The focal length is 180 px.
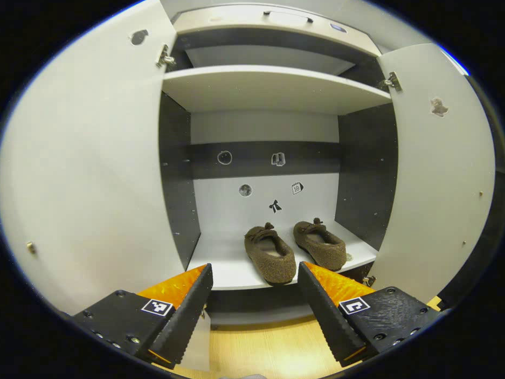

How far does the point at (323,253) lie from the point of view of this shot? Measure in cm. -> approximately 30.1 cm
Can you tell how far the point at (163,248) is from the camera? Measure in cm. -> approximately 21.2 cm
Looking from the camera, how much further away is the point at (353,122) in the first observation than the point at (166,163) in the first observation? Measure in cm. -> approximately 12.8 cm
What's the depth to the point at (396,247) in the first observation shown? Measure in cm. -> approximately 25.8 cm
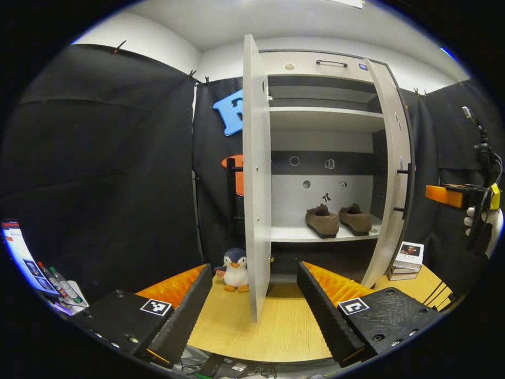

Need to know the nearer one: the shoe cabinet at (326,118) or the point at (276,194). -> the shoe cabinet at (326,118)
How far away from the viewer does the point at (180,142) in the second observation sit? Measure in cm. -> approximately 90.8 cm
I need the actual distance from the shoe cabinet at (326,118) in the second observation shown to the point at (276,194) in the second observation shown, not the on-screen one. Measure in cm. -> approximately 41.5 cm
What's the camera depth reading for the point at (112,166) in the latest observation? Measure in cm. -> approximately 55.0 cm
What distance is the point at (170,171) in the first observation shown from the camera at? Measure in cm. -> approximately 30.7 cm
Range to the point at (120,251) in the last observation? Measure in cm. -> approximately 57.4 cm
